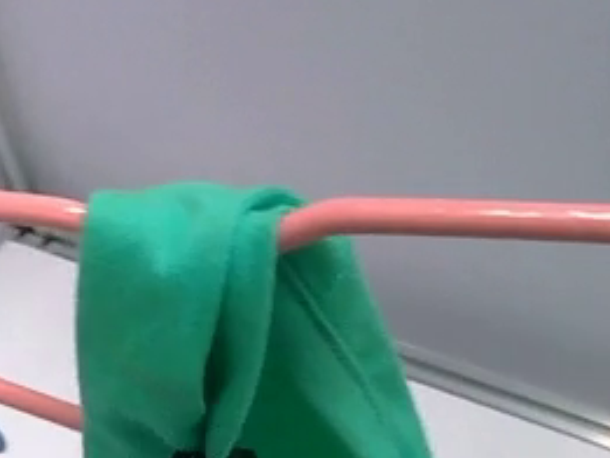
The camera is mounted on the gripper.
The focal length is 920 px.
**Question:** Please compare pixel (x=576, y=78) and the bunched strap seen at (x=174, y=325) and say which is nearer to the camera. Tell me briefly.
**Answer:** Pretty sure it's the bunched strap seen at (x=174, y=325).

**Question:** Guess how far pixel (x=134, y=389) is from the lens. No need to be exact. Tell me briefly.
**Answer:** Close to 14 centimeters.

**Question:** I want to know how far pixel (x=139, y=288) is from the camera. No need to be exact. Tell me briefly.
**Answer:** It's 13 centimeters away.

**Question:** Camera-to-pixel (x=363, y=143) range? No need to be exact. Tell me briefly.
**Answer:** The camera is 66 centimeters from pixel (x=363, y=143).

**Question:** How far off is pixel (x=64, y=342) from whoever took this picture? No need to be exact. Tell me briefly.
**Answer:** The depth is 76 centimeters.

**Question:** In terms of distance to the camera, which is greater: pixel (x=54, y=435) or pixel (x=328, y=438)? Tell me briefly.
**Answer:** My answer is pixel (x=54, y=435).

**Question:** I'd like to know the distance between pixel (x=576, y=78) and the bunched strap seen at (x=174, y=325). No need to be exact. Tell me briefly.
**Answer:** Close to 47 centimeters.

